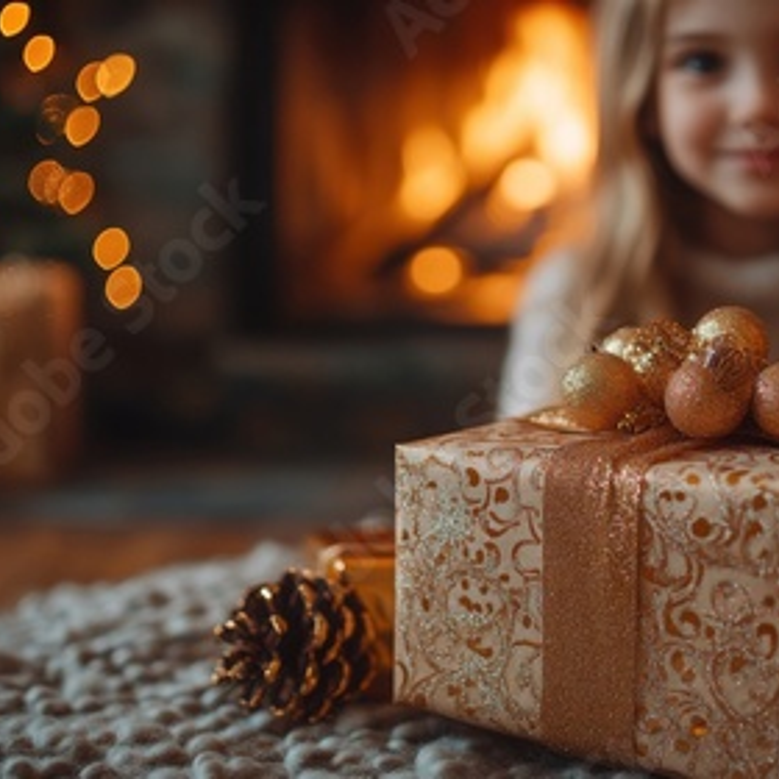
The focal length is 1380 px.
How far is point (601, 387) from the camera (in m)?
0.85
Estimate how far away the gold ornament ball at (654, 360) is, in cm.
87.4
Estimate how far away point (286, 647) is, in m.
0.98
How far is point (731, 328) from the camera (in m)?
0.86
